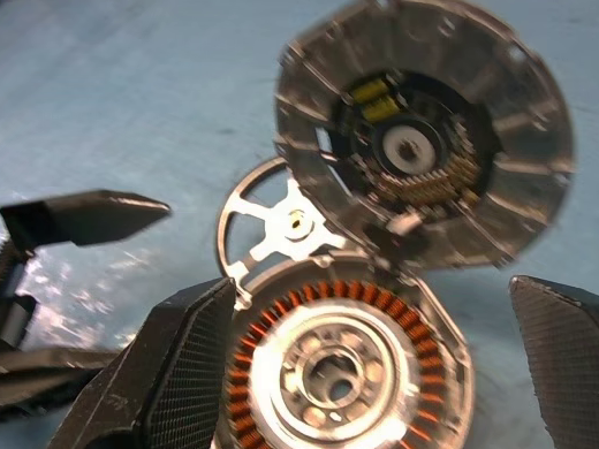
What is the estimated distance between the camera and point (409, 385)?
15.2 centimetres

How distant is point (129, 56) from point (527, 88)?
0.44 meters

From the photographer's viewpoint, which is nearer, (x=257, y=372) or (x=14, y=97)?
(x=257, y=372)

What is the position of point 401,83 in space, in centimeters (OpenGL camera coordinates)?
(2.8, 3.9, -12.6)

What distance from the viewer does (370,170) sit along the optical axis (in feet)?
0.50

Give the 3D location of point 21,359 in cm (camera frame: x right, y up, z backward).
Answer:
(-9.8, -4.8, -16.1)

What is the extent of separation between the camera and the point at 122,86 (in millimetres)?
427

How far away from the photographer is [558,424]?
0.271ft

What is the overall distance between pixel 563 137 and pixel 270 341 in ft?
0.40

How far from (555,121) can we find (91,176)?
12.65 inches

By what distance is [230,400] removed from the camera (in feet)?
0.54

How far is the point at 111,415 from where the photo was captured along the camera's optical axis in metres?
0.06

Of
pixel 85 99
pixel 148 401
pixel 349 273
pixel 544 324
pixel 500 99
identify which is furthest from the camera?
pixel 85 99

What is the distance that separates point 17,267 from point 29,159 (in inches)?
8.50

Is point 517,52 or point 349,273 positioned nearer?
point 517,52

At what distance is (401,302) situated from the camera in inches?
6.53

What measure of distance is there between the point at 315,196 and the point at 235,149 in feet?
0.54

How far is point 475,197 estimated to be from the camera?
0.437 feet

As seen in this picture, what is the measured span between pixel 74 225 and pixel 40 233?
0.02m

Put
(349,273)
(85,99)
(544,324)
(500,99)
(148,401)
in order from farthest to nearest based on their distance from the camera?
(85,99) > (349,273) > (500,99) > (544,324) > (148,401)

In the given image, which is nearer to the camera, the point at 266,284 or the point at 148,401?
the point at 148,401

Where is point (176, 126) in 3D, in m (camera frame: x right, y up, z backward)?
(-0.095, 0.076, -0.360)

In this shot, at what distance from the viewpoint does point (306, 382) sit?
0.16 m
